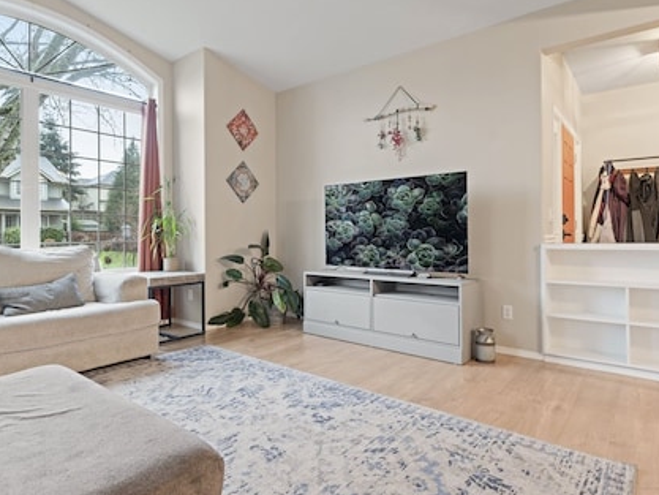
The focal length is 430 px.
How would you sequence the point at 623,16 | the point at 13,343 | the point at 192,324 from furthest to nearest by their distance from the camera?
the point at 192,324 > the point at 623,16 > the point at 13,343

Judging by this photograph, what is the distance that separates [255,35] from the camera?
3988mm

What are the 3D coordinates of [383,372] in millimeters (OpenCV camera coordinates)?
(368, 882, 3049)

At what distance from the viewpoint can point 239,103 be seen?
459 centimetres

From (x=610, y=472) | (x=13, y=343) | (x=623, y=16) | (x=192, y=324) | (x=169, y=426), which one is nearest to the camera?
(x=169, y=426)

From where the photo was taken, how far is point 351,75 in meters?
4.41

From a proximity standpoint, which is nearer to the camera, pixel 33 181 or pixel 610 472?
pixel 610 472

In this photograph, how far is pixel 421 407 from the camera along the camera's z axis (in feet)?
8.00

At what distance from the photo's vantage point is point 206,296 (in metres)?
4.22

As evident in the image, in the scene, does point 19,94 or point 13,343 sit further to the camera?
point 19,94

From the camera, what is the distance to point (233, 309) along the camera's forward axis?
4455 millimetres

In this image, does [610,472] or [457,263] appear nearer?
[610,472]

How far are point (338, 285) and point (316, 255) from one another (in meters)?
0.55

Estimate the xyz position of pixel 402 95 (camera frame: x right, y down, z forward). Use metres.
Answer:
(0.66, -1.42, 4.06)

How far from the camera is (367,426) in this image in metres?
2.18

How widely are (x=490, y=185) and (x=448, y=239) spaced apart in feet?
1.94

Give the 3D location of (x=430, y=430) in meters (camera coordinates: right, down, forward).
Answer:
(0.49, 0.90, 2.14)

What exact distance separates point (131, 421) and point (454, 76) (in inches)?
142

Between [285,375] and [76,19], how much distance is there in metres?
3.70

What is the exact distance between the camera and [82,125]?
395 centimetres

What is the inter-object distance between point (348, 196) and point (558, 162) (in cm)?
183

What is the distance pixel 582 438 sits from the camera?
6.96 feet

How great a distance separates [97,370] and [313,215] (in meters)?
2.61
